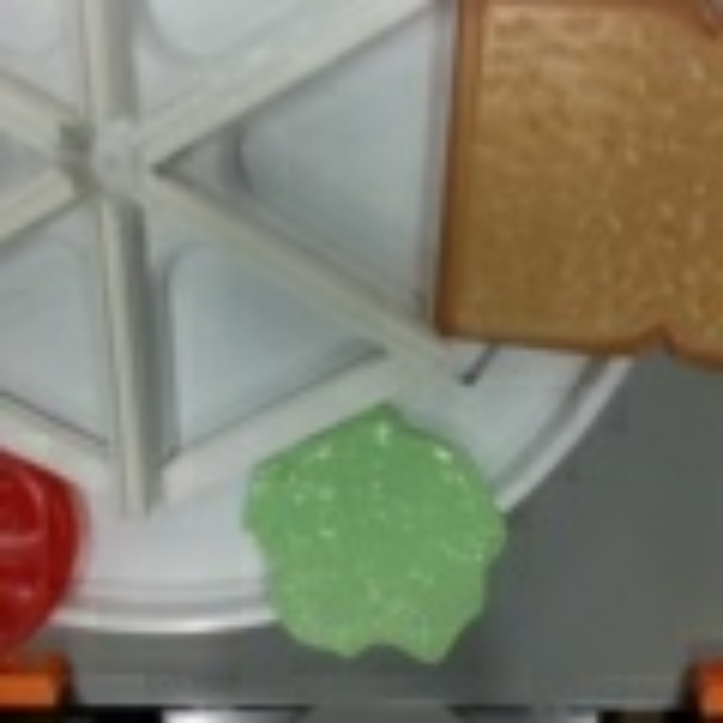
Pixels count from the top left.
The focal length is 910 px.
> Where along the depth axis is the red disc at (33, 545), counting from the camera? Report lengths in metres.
0.248 metres
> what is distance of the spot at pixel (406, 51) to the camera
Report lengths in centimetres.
21.3 centimetres
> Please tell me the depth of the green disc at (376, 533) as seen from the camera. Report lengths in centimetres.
25.2 centimetres
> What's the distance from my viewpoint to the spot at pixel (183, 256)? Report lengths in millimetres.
230 millimetres
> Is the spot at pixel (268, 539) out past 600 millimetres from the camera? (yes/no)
no
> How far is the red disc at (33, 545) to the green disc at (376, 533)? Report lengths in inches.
3.6 inches
